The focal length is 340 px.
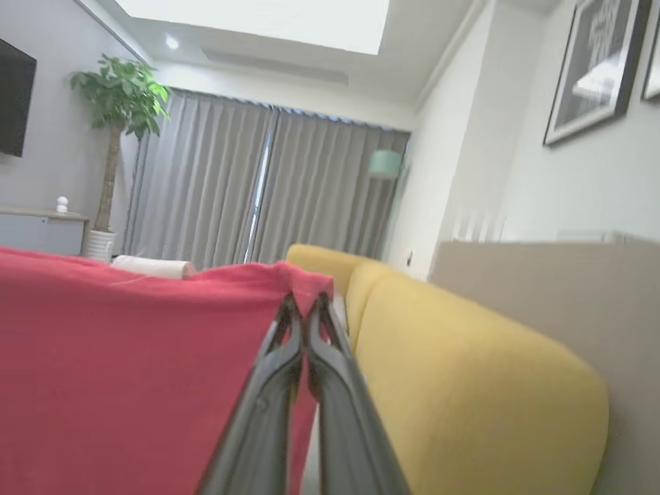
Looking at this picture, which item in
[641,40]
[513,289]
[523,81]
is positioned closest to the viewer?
[513,289]

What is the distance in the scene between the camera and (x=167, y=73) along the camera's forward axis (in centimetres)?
371.6

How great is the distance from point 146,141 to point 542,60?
12.135 ft

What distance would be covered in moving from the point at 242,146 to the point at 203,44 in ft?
3.304

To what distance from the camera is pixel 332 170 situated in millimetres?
3718

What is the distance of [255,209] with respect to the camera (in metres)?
3.750

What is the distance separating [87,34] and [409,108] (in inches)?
119.12

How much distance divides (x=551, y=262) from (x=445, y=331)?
0.380 m

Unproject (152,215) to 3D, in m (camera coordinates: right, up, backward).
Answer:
(-2.034, 0.371, -3.772)

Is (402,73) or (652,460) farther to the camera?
(402,73)

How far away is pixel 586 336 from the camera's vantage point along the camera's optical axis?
0.669 metres

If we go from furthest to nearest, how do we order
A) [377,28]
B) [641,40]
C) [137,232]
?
[137,232] > [377,28] > [641,40]

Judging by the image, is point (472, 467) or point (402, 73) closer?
point (472, 467)

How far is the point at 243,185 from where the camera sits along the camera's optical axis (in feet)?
12.310

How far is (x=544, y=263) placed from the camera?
2.865 ft

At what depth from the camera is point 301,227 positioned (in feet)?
12.234

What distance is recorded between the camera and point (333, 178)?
3.718 metres

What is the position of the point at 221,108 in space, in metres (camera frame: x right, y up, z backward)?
(-1.194, 1.521, -3.755)

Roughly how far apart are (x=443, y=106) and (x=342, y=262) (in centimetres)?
133.9

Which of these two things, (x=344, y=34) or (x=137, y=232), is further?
(x=137, y=232)

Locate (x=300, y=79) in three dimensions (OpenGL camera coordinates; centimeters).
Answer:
(-31.3, 175.9, -367.3)

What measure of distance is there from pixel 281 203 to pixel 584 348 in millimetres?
3307

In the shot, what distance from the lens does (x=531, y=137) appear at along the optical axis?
1.697 meters
